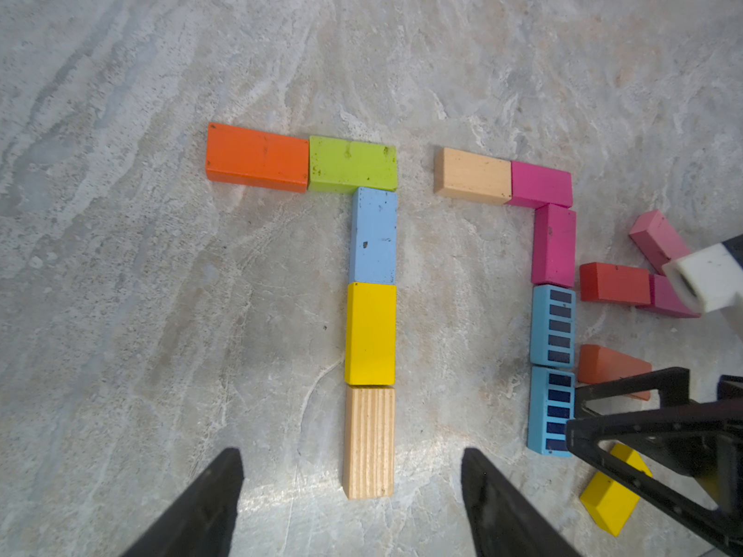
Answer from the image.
Query: Compute the depth of the green block seen at (353, 164) in camera coordinates. A rough figure will do.
Result: The depth is 0.21 m.
Query: The green block seen at (353, 164) — real length? A rough figure will do.
Result: 0.06 m, roughly.
Query: Width of the yellow block seen at (371, 333) please. A rough figure will do.
Result: About 0.03 m across.
Query: Could you tell me the width of the lined wood block seen at (369, 441)? A rough figure will do.
Result: It measures about 0.03 m.
Query: What's the grasp width for the green block seen at (353, 164)? A rough figure will do.
Result: 0.03 m, roughly.
